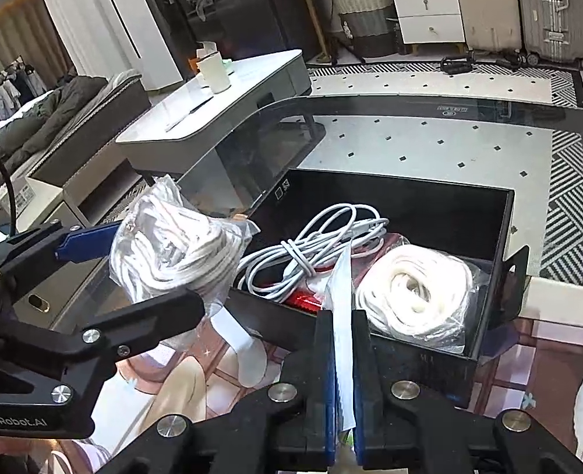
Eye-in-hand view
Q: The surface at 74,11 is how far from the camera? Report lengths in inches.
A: The camera is 96.5 in from the surface at 74,11.
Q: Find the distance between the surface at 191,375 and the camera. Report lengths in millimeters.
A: Roughly 268 mm.
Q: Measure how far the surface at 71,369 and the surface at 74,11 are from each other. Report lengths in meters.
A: Close to 3.818 m.
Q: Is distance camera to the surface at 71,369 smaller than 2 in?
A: no
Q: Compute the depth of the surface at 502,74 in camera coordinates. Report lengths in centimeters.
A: It's roughly 128.9 cm from the lens.
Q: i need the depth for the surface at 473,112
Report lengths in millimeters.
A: About 414 mm from the camera.
